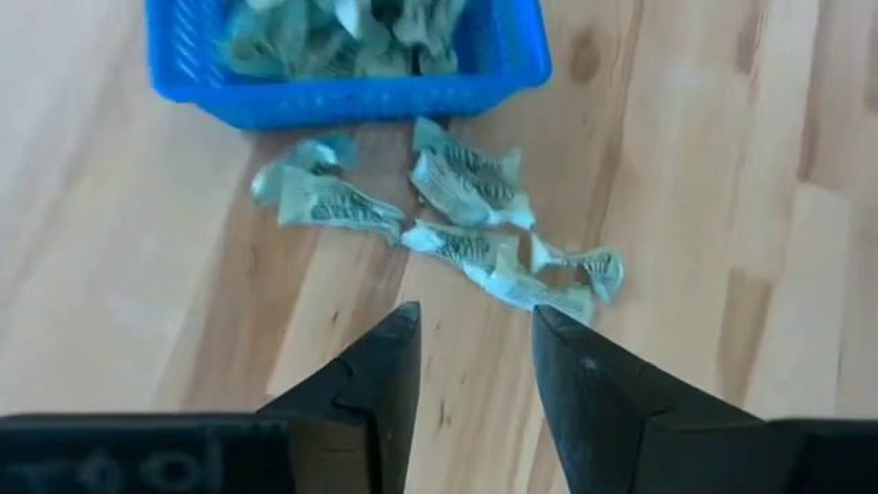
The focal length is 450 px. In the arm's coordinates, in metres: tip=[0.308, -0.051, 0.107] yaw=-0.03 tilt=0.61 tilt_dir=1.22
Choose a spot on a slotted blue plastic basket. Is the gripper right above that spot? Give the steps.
Slotted blue plastic basket: at (501, 45)
Where the gripper would land: (417, 340)
Gap right in the image ≈ 0.030 m
Gap up in the image ≈ 0.130 m
Image right, in the arm's axes = (cos(yaw), sin(yaw)) = (cos(-0.03), sin(-0.03)) = (1.000, -0.030)
Image up, in the arm's axes = (-sin(yaw), cos(yaw)) = (0.030, 1.000)
Move = gap right * image right + gap up * image up = 0.030 * (1.000, -0.030) + 0.130 * (0.030, 1.000) = (0.034, 0.129) m
New position = tip + move = (0.308, -0.051) + (0.034, 0.129) = (0.342, 0.078) m
Length of the move = sqrt(0.034^2 + 0.129^2) = 0.133 m
Lined up (within 0.02 m)? 0.133 >= 0.02, so no
